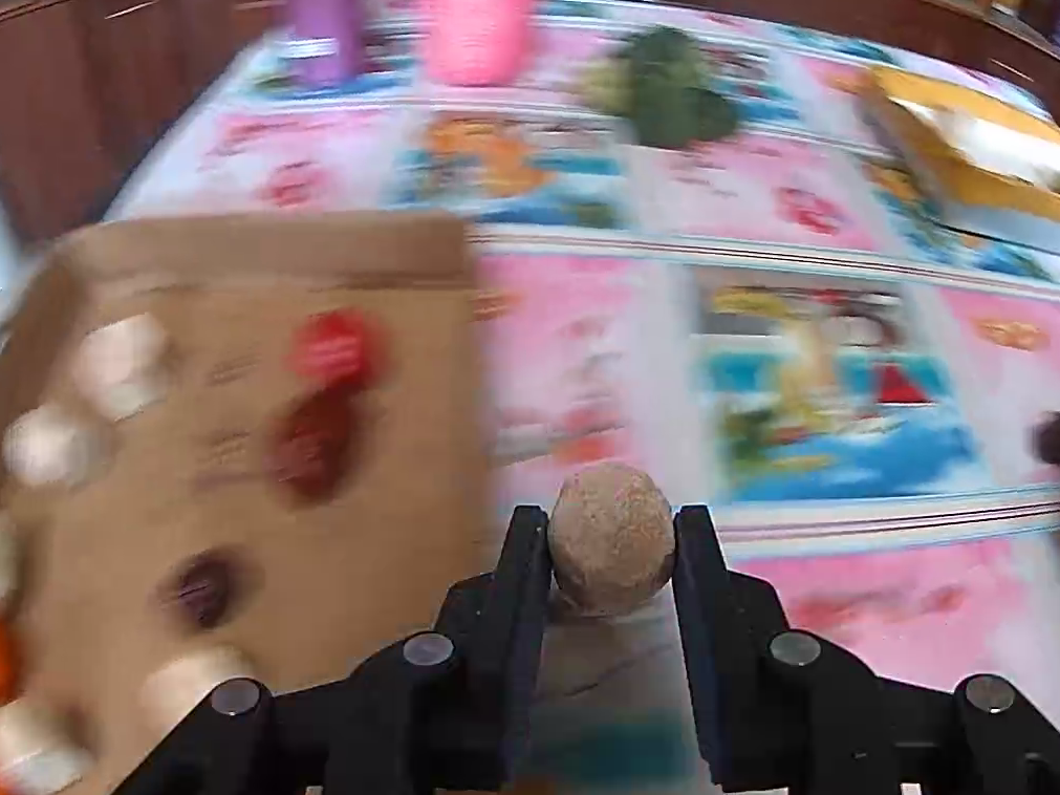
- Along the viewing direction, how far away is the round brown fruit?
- About 10.6 centimeters
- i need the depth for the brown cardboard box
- About 18.1 centimeters
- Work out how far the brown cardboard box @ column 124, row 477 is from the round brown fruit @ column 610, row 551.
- About 19.2 centimeters
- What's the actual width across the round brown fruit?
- About 2.2 centimeters
